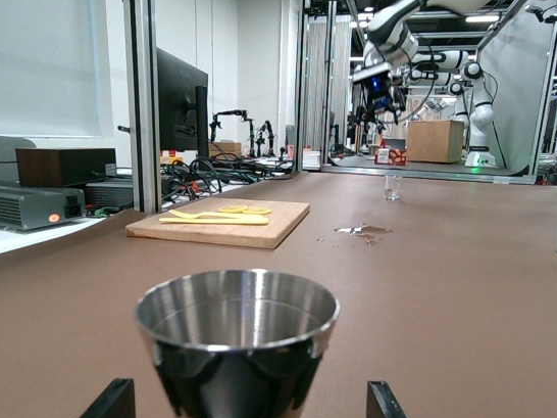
In the plane normal to the approach direction, the tool must move to align with the shiny metal jigger at pixel (237, 337) by 6 mm left and 21 mm up.
The picture puts the shiny metal jigger at pixel (237, 337) at a depth of 163 mm.
